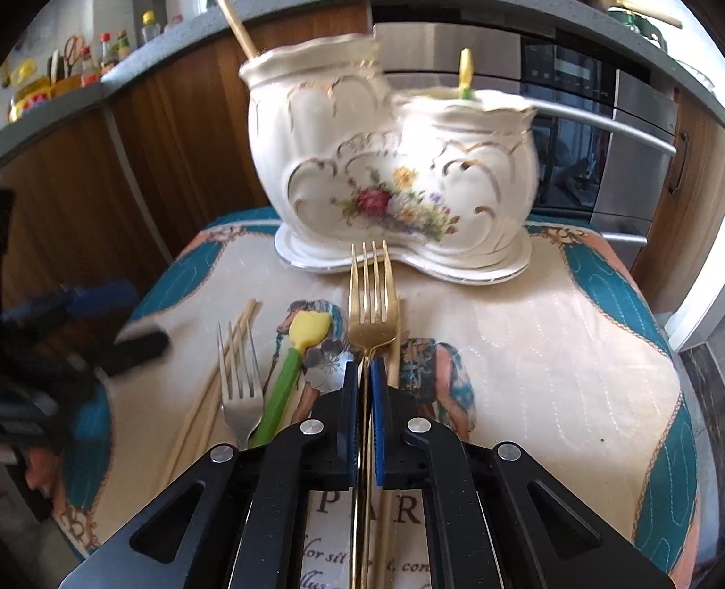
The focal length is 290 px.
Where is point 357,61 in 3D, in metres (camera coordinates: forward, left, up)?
(0.110, 0.003, 0.116)

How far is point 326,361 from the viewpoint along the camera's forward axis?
0.15 m

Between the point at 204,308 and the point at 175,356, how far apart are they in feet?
0.15

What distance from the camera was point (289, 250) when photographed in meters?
0.20

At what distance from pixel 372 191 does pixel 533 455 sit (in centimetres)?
15.3

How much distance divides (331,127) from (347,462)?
136 mm

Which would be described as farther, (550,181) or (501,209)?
(550,181)

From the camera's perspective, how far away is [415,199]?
0.14 metres

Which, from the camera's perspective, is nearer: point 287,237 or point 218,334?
point 218,334

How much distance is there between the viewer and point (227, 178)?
41.6 cm

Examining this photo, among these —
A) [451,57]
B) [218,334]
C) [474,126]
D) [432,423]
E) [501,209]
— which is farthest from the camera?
[451,57]

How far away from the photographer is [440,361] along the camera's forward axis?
0.481 ft

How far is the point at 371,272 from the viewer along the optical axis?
7.03 inches

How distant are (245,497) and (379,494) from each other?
0.07m

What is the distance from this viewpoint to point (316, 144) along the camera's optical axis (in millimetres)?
126

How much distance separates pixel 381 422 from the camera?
7.8 cm

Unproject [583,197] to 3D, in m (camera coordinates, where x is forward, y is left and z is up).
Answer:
(1.276, -1.300, 0.576)

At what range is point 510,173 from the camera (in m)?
0.12

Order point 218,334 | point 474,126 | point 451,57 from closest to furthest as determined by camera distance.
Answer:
point 474,126 → point 218,334 → point 451,57

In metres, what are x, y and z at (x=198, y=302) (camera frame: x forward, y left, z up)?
(0.202, 0.128, -0.006)

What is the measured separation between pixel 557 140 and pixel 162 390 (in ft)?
5.52

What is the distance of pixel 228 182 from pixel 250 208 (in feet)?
0.20

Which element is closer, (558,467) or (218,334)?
(558,467)
